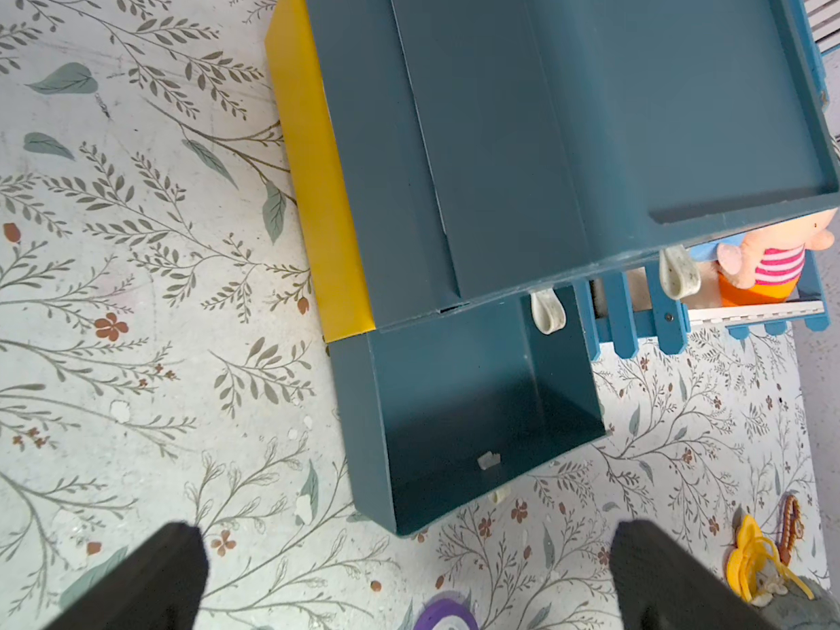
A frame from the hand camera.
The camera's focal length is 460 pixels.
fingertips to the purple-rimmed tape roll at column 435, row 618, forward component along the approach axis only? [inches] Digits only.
4.6
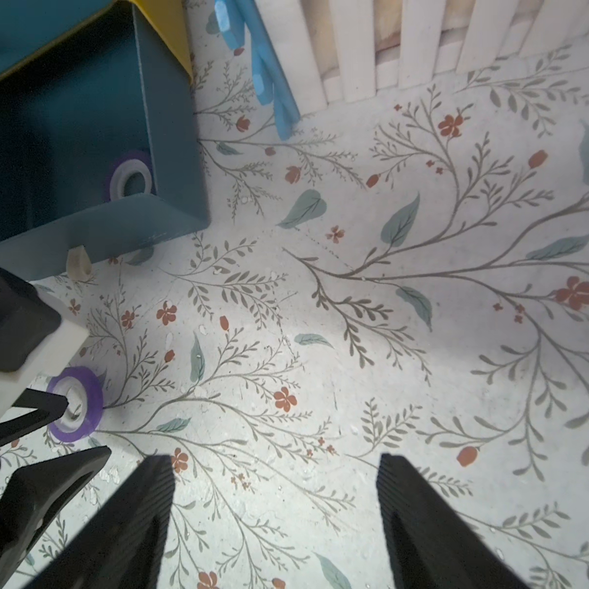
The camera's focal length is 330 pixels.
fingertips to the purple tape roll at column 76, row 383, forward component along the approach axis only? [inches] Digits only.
5.3
